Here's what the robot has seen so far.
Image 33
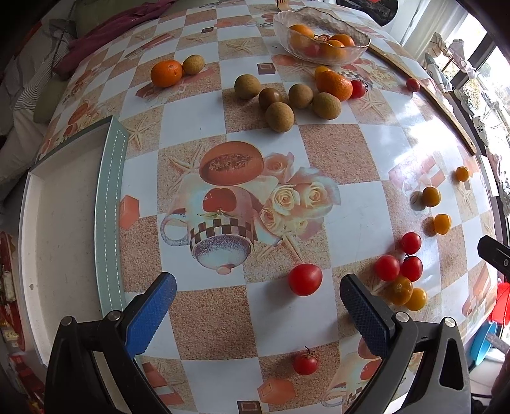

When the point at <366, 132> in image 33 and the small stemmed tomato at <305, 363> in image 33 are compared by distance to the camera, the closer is the small stemmed tomato at <305, 363> in image 33.
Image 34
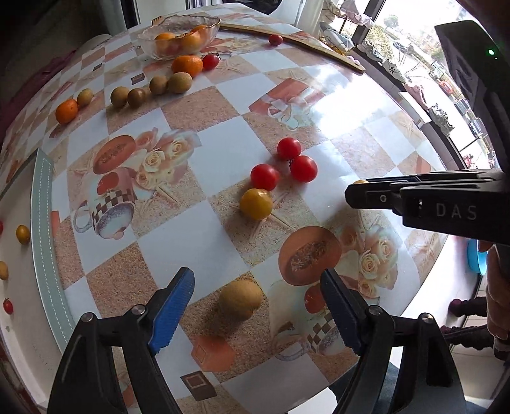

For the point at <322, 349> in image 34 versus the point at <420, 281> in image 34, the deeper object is the point at <420, 281> in image 34.
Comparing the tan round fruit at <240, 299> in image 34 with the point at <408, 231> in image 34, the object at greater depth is the point at <408, 231> in image 34.
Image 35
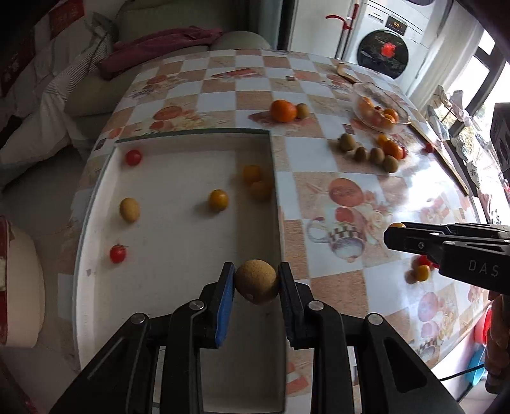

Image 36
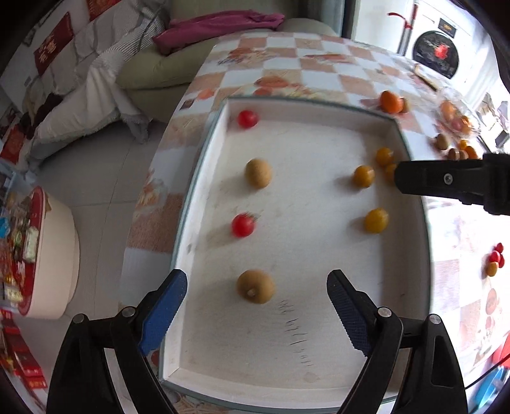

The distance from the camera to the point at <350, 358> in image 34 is 11 centimeters.
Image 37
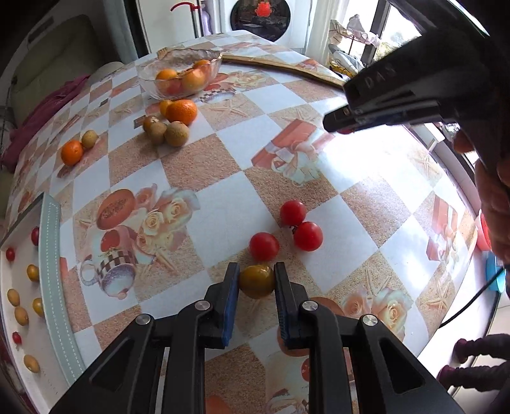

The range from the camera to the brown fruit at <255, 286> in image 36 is 13 centimeters.
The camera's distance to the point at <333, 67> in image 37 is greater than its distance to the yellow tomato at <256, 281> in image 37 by 104 centimeters.
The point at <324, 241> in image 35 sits 20 centimeters from the camera.
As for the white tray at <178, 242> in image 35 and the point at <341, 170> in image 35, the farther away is the point at <341, 170> in image 35.
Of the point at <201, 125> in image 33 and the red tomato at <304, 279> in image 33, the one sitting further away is the point at <201, 125> in image 33.
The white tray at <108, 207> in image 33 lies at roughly 13 centimeters from the camera.
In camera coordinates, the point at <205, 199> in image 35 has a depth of 21 centimeters.
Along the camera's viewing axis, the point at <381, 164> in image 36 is 18 centimeters out.
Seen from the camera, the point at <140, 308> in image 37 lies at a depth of 12 centimeters.
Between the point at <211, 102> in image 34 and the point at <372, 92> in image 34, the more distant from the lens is the point at <372, 92> in image 34.
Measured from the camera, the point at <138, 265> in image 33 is 14 centimeters away.
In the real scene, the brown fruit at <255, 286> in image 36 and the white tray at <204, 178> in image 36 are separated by 10 centimeters, point to point.
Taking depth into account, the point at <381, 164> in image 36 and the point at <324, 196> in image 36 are 8 centimeters apart.
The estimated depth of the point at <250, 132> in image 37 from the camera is 20 centimeters.
